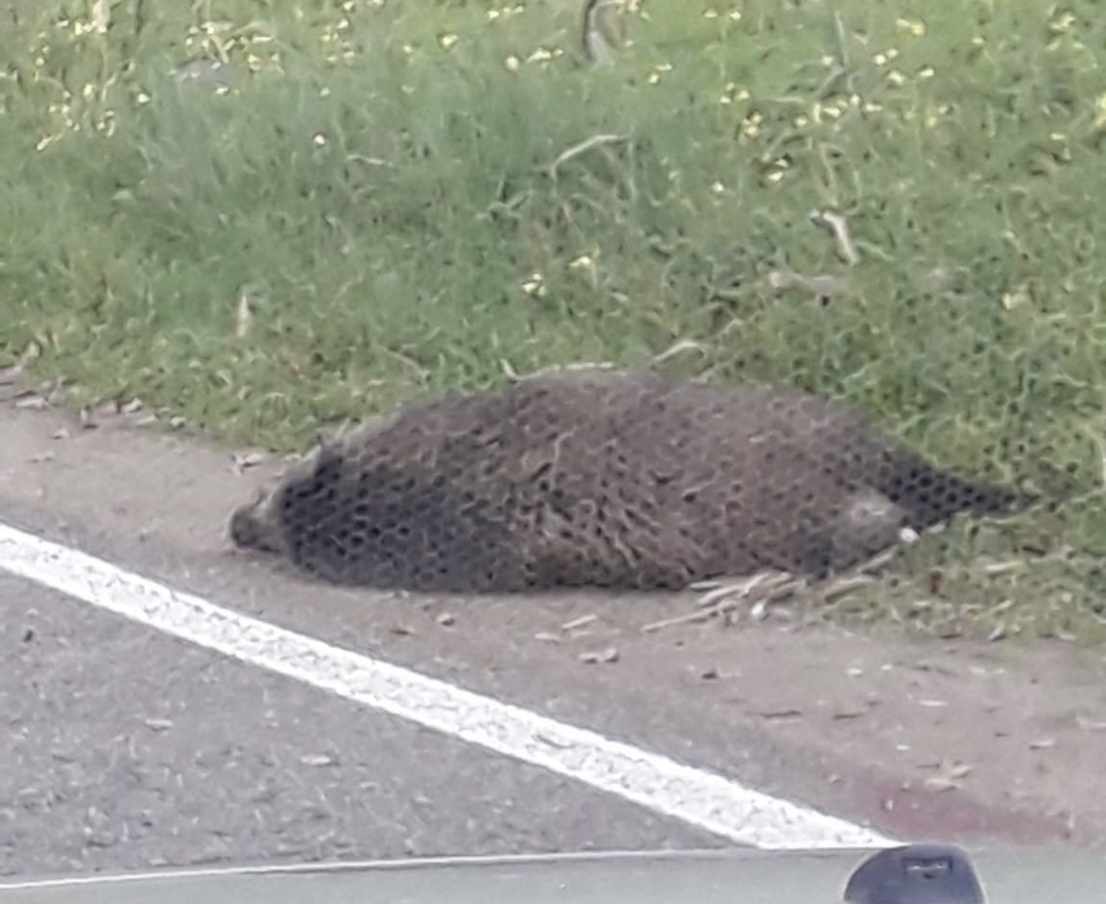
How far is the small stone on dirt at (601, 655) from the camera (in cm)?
578.5
